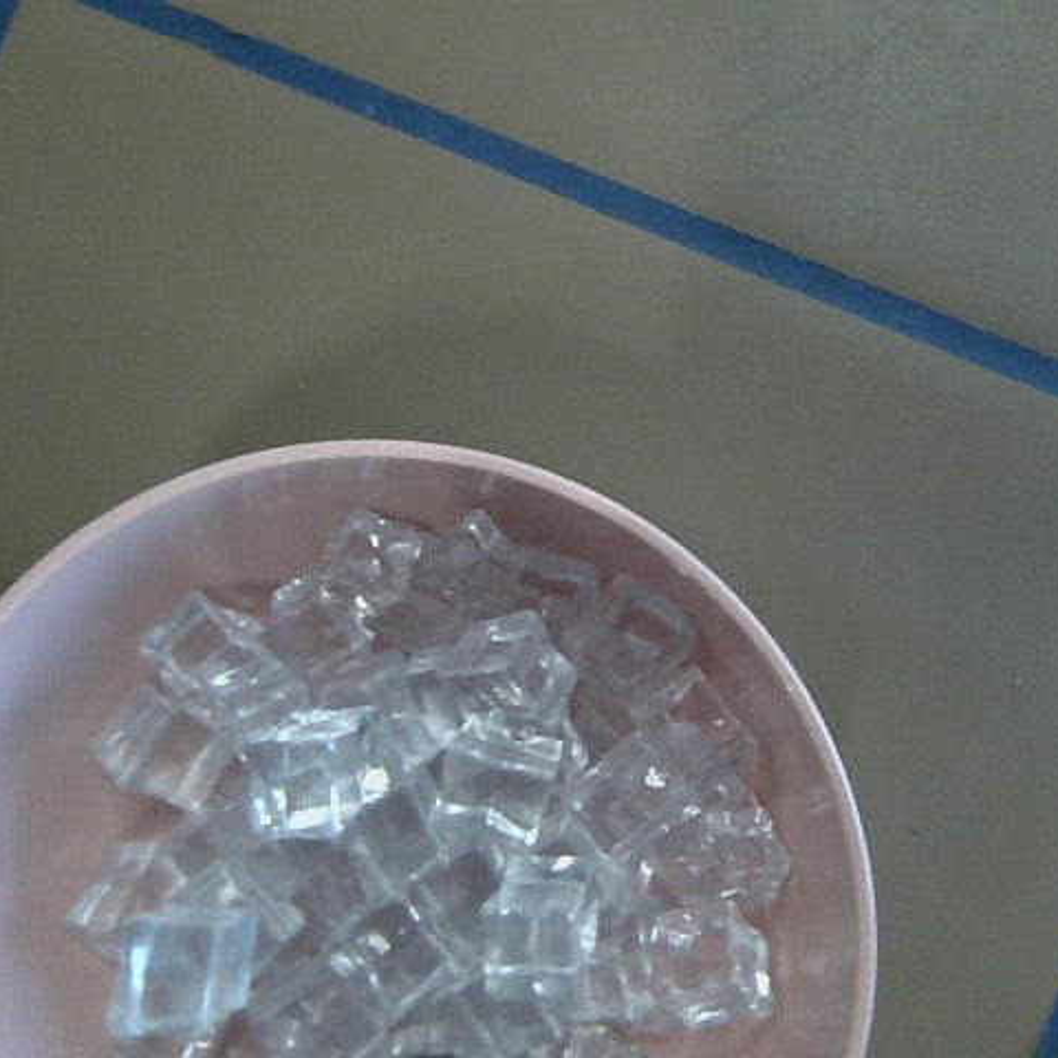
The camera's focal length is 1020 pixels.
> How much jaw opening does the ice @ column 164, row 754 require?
It's about 2.9 centimetres across.
